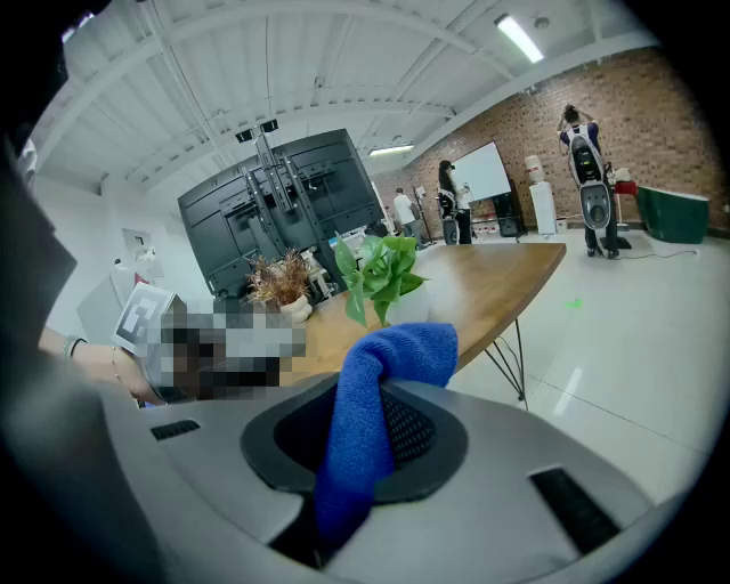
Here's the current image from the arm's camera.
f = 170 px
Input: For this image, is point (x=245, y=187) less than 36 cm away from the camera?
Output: Nope.
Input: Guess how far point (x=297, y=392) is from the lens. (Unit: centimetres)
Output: Its depth is about 7.7 cm.
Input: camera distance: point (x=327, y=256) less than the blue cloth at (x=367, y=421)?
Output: Nope.
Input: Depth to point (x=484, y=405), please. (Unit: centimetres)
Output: The depth is 5.7 cm.
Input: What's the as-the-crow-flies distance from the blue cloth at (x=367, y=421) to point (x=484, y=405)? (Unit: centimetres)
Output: My estimate is 5.8 cm.
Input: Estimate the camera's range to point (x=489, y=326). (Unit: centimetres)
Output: Depth: 23.3 cm.
